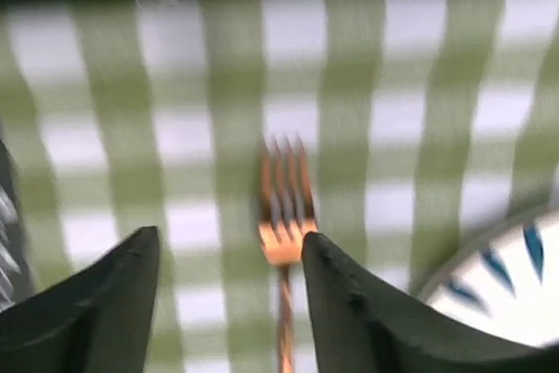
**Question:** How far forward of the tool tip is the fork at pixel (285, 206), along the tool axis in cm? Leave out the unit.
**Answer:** 6.7

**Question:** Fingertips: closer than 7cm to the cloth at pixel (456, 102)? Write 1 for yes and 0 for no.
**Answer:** 0

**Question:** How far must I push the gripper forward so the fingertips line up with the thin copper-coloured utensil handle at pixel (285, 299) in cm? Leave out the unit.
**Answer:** 4.3

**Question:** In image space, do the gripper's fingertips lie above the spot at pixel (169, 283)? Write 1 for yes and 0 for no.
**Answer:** 1

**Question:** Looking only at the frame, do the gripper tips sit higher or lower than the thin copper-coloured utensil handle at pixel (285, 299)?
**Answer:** higher

